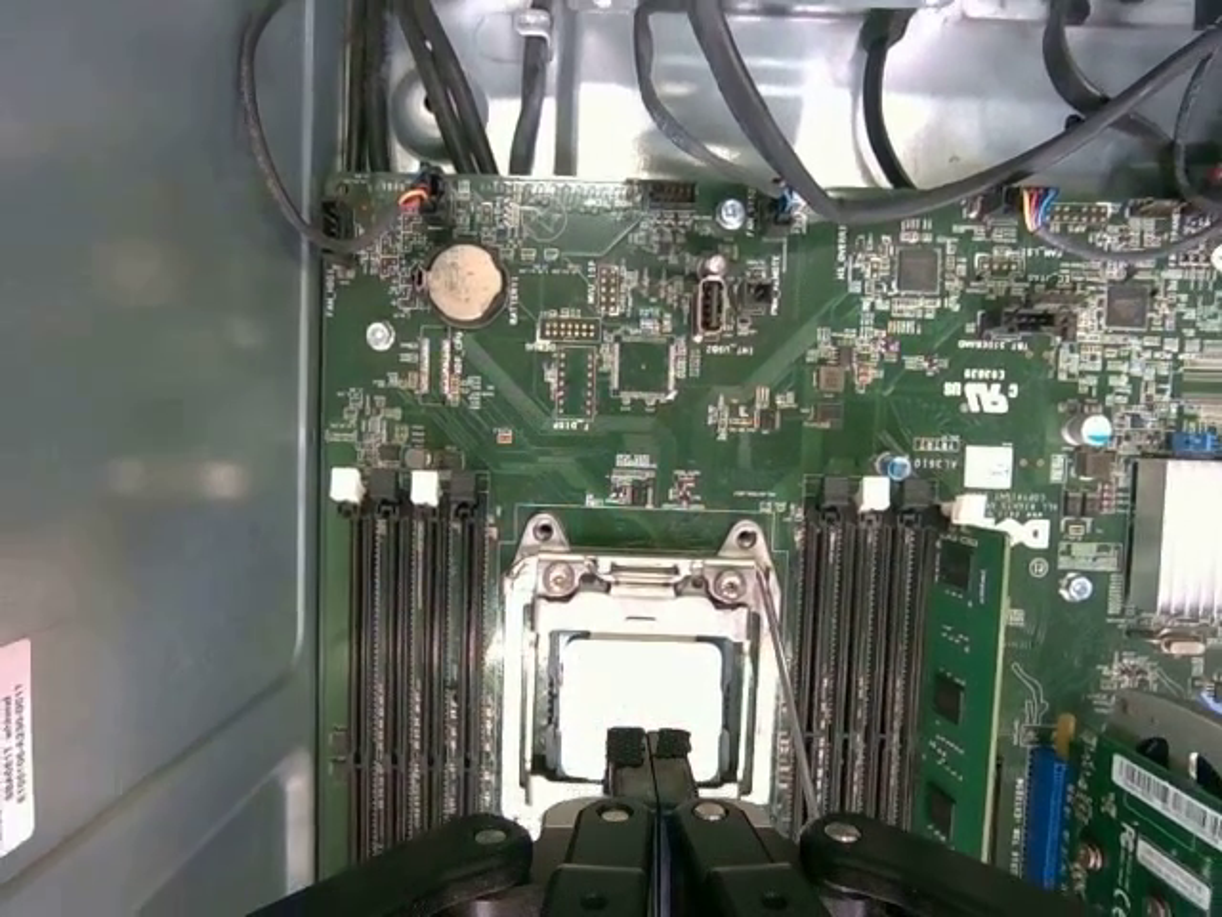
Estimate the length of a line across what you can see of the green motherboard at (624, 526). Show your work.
Physical span ≈ 22.4 cm
Edges: (321, 526), (1129, 526)
Span in the image = 1129 − 321 = 808 px
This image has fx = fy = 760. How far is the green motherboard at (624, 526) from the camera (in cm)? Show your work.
Depth = focal length × physical span / span in the image = 760 × 22.4 / 808 = 21.1 cm
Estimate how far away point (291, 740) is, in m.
0.202
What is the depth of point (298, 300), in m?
0.198
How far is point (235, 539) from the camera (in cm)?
17.0
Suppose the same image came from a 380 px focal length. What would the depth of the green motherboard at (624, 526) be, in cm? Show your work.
Depth = focal length × physical span / span in the image = 380 × 22.4 / 808 = 10.5 cm
